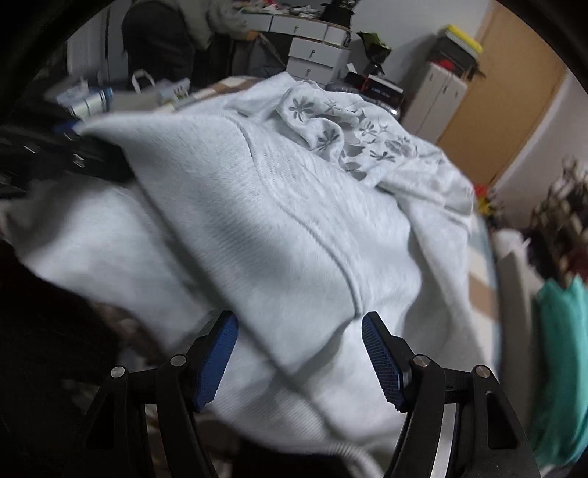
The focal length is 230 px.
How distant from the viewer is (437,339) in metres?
0.171

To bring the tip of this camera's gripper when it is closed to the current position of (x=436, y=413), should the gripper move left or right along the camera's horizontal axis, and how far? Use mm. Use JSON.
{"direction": "right", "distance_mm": 38}

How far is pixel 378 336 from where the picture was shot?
0.091 m

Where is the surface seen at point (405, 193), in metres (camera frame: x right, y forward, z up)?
(0.135, 0.264, 0.078)

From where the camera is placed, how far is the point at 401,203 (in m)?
0.257

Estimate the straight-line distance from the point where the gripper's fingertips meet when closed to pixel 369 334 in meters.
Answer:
0.042

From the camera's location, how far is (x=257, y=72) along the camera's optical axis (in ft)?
3.804

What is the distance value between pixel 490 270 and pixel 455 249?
12.8 centimetres

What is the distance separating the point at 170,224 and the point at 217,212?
2.7cm

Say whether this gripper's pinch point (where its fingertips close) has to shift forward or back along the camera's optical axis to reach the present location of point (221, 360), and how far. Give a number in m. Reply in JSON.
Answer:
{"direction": "back", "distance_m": 0.044}

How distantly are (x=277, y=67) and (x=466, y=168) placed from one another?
1734 mm

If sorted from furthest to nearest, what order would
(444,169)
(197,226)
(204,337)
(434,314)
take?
(444,169), (434,314), (197,226), (204,337)

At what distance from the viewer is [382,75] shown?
44.67 inches

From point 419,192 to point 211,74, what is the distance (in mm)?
1804

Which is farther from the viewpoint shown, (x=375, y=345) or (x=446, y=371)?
(x=375, y=345)

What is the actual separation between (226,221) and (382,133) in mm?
314

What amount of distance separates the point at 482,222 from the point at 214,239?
465mm

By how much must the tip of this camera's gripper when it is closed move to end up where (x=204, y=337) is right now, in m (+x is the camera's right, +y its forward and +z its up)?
(-0.042, -0.044, 0.001)

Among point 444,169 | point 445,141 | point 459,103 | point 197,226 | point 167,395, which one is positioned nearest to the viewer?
point 167,395

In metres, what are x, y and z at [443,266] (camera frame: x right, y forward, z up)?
(0.148, 0.204, -0.013)

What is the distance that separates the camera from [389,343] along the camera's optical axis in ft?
0.275

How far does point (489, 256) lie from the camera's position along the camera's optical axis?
0.285m

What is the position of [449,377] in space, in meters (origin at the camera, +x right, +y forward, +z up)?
(0.056, 0.062, -0.047)

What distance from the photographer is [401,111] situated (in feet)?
3.629

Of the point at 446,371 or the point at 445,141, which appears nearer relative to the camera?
the point at 446,371

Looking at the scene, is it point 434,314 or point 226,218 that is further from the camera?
point 434,314

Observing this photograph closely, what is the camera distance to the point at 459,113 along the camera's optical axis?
3.882ft
